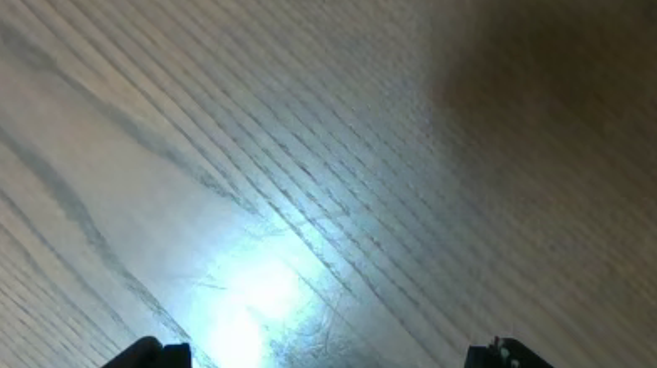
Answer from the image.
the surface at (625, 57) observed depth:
19.6 centimetres.
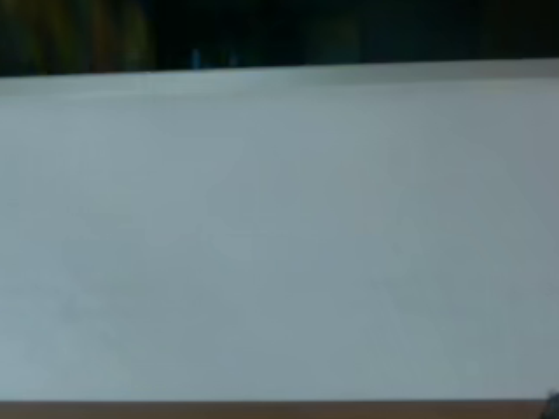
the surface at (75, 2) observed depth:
67.0 centimetres.
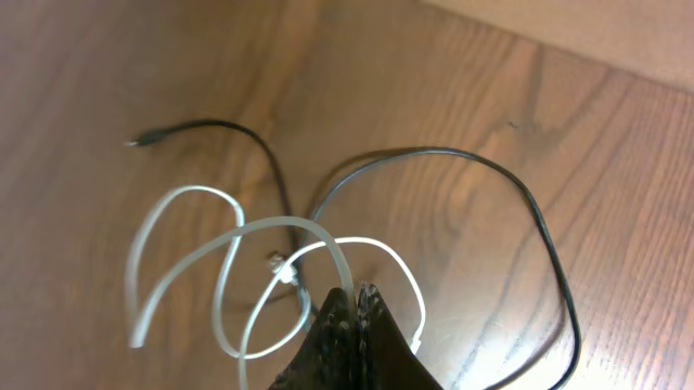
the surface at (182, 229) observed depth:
32.1 centimetres.
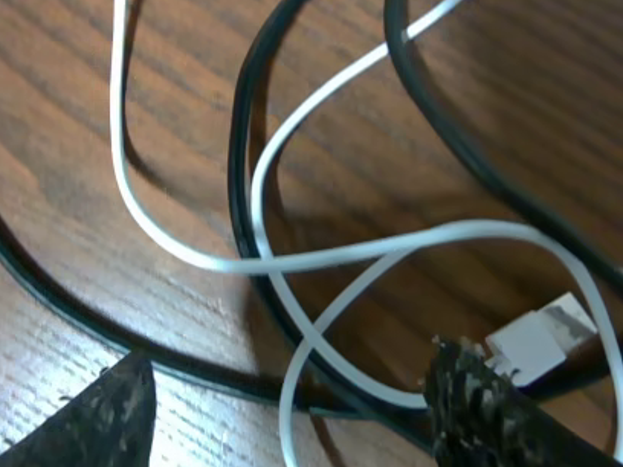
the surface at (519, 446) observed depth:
6.3 centimetres.
